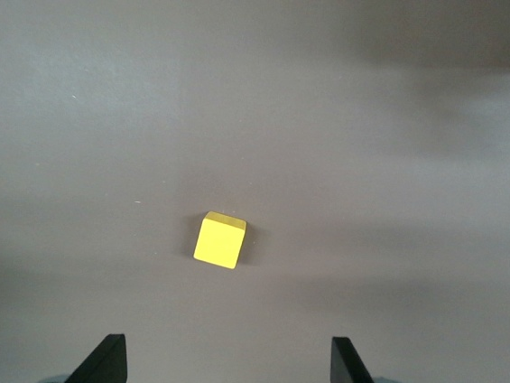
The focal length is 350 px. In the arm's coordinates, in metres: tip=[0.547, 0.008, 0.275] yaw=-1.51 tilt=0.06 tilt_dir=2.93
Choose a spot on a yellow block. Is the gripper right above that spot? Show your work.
Yellow block: at (221, 234)
Spot straight below the gripper: (246, 235)
Offset right in the image ≈ -0.028 m
Offset up in the image ≈ 0.002 m
Image right, in the arm's axes = (cos(yaw), sin(yaw)) = (cos(-1.51), sin(-1.51)) = (0.061, -0.998)
Image up, in the arm's axes = (-sin(yaw), cos(yaw)) = (0.998, 0.061)
Move = offset right × image right + offset up × image up = -0.028 × (0.061, -0.998) + 0.002 × (0.998, 0.061) = (0.000, 0.028) m
Target = tip + move = (0.547, 0.008) + (0.000, 0.028) = (0.547, 0.036) m
Distance to move = √(0.000² + 0.028²) = 0.028 m
Lined up (within 0.02 m)? 0.028 ≥ 0.02, so no
